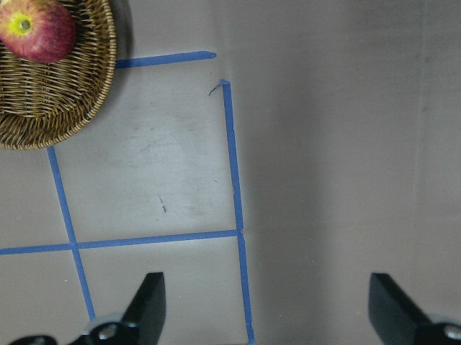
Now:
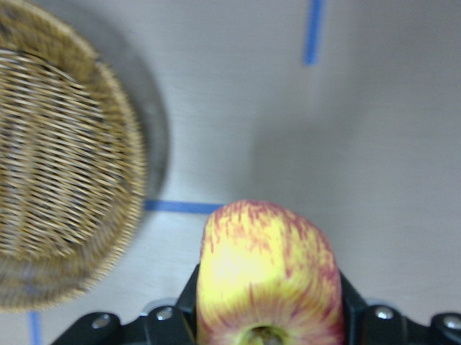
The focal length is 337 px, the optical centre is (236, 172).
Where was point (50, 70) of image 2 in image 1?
out of view
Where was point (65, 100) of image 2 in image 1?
out of view
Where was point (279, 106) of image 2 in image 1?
out of view
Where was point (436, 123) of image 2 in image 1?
out of view
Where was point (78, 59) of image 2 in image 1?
out of view
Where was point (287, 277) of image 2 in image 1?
out of view
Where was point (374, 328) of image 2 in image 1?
on the gripper
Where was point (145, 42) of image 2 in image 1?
out of view
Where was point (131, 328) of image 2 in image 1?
on the gripper
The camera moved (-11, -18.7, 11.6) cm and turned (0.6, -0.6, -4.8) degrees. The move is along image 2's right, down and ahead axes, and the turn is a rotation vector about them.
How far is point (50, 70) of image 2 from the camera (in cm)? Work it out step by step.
Same point in image 1: out of view, so can't triangulate
Depth by eye: about 25.4 cm
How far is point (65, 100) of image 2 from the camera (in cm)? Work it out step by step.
Same point in image 1: out of view, so can't triangulate
Depth by eye: about 26.3 cm
